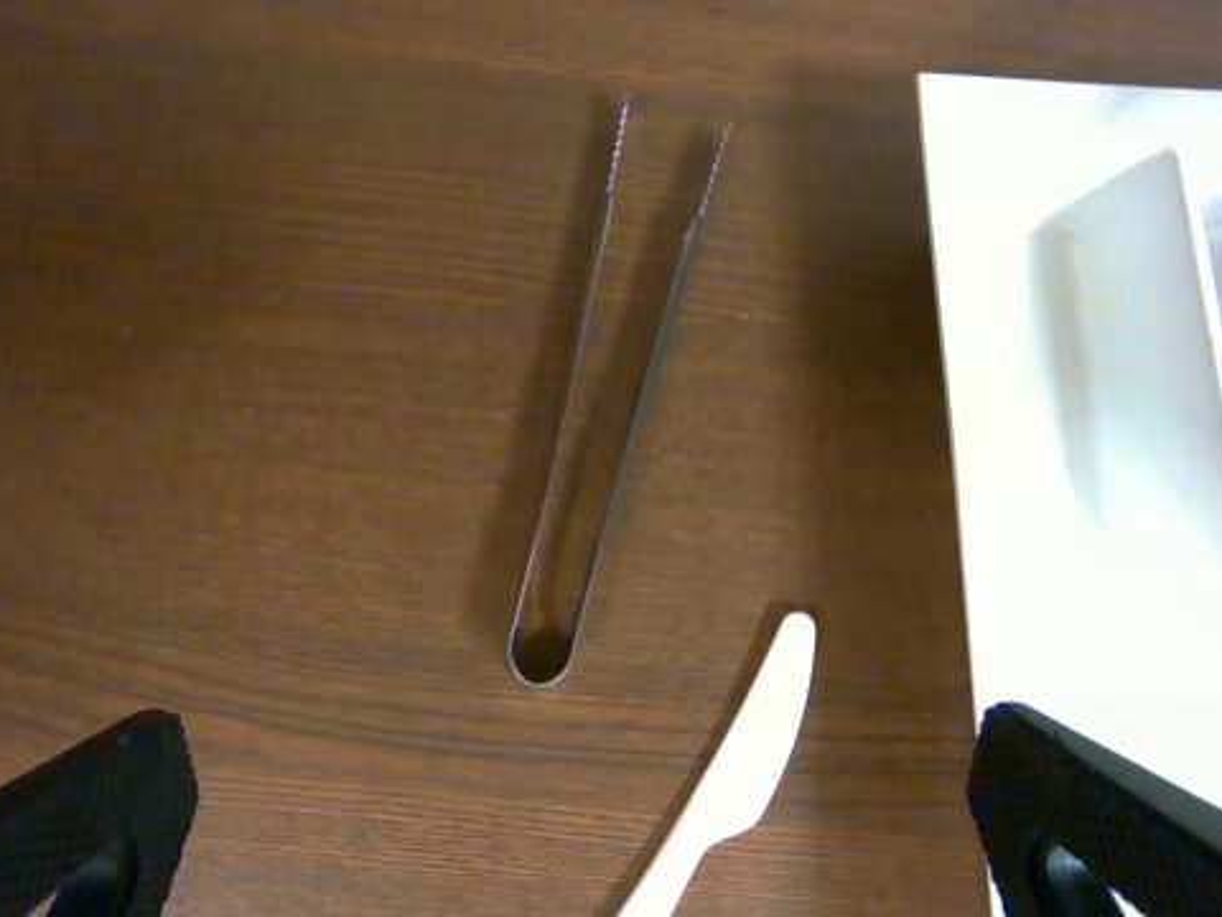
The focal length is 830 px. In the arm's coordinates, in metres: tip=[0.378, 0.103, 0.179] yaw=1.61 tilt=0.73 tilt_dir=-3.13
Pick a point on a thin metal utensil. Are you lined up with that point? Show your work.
Thin metal utensil: pixel (553, 640)
Where the gripper would land, going straight down: (569, 713)
Error right in the image ≈ -0.006 m
Error up in the image ≈ 0.024 m
Image right, in the arm's axes = (cos(yaw), sin(yaw)) = (cos(1.61), sin(1.61)) = (-0.039, 0.999)
Image up, in the arm's axes = (-sin(yaw), cos(yaw)) = (-0.999, -0.039)
Move = error right * image right + error up * image up = -0.006 * (-0.039, 0.999) + 0.024 * (-0.999, -0.039) = (-0.024, -0.007) m
New position = tip + move = (0.378, 0.103) + (-0.024, -0.007) = (0.354, 0.096) m
Distance to move = sqrt((-0.024)^2 + (-0.007)^2) = 0.025 m
Lined up (within 0.02 m)? 0.025 >= 0.02, so no
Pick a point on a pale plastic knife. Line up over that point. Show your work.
Pale plastic knife: pixel (724, 811)
Where the gripper would land, going straight down: (569, 713)
Error right in the image ≈ 0.052 m
Error up in the image ≈ -0.030 m
Image right, in the arm's axes = (cos(yaw), sin(yaw)) = (cos(1.61), sin(1.61)) = (-0.039, 0.999)
Image up, in the arm's axes = (-sin(yaw), cos(yaw)) = (-0.999, -0.039)
Move = error right * image right + error up * image up = 0.052 * (-0.039, 0.999) + (-0.030) * (-0.999, -0.039) = (0.028, 0.053) m
New position = tip + move = (0.378, 0.103) + (0.028, 0.053) = (0.406, 0.156) m
Distance to move = sqrt(0.028^2 + 0.053^2) = 0.060 m
Lined up already (within 0.02 m)? 0.060 >= 0.02, so no
